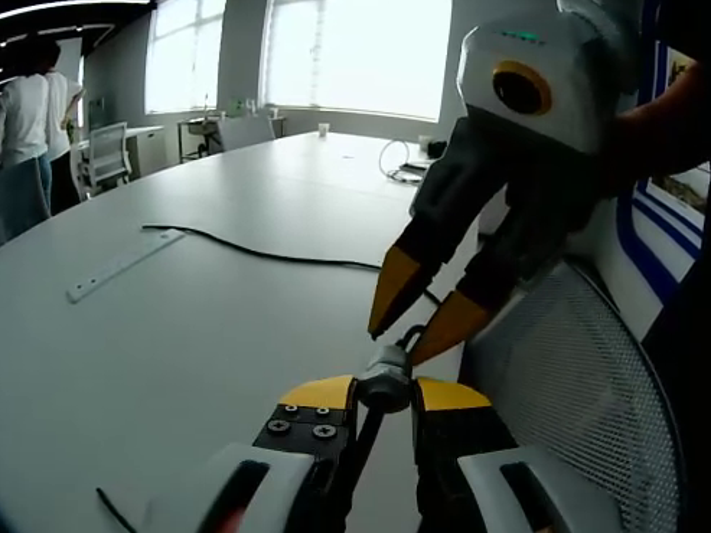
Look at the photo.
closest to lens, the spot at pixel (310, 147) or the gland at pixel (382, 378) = gland at pixel (382, 378)
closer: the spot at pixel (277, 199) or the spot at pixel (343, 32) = spot at pixel (277, 199)
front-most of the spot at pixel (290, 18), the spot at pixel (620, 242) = spot at pixel (620, 242)
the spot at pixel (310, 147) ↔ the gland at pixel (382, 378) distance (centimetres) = 156
